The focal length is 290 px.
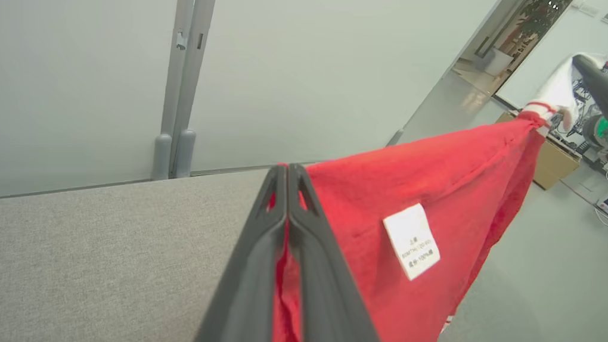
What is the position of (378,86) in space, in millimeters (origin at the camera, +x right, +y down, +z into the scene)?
(258, -295, 1030)

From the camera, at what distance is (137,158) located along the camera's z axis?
710 millimetres

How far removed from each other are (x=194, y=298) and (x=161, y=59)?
1.561 feet

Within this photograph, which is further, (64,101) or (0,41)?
(64,101)

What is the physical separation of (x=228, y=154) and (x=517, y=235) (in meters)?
1.614

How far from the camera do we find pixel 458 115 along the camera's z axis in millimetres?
3030

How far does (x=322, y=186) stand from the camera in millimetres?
122

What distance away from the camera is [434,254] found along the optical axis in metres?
0.160

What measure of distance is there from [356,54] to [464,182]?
2.539 ft

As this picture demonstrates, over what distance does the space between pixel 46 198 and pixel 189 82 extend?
392 mm

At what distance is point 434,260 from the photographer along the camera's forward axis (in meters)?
0.161

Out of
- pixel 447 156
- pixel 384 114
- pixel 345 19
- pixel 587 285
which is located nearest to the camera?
pixel 447 156

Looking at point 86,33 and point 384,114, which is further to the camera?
point 384,114

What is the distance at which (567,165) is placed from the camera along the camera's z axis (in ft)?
7.279

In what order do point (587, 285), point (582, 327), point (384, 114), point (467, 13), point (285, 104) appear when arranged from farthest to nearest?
1. point (587, 285)
2. point (582, 327)
3. point (384, 114)
4. point (467, 13)
5. point (285, 104)

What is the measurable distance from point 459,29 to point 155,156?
1070 millimetres

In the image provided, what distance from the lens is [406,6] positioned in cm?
82.7

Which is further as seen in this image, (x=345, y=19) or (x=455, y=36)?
(x=455, y=36)

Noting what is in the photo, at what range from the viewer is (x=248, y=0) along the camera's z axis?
1.927 ft

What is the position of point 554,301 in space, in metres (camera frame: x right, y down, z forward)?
(1.106, 0.576, 1.356)

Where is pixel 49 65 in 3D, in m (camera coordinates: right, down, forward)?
(-0.456, -0.190, 0.464)

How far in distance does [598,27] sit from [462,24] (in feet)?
12.010

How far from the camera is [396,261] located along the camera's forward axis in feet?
0.488
